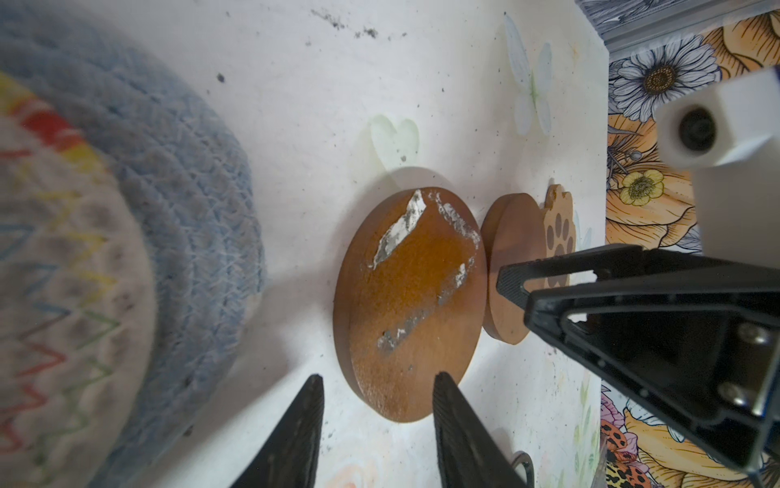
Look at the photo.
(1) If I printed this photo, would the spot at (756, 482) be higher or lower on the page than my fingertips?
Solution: lower
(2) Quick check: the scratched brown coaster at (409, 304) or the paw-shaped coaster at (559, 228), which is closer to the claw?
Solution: scratched brown coaster
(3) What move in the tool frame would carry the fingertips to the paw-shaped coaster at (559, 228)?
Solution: right 7.5 inches; down 1.4 inches; forward 7.7 inches
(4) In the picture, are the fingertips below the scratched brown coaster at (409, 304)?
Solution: yes
